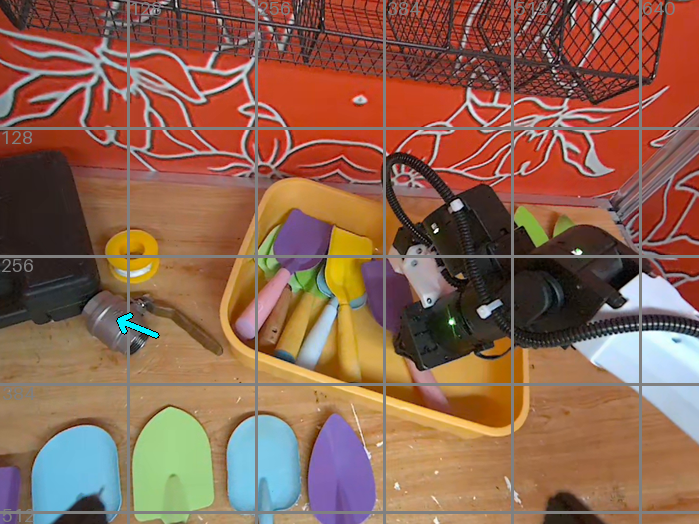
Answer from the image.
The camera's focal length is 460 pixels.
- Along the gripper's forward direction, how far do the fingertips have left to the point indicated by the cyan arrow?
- Approx. 33.2cm.
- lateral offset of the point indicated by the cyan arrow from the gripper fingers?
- 21.0cm to the left.
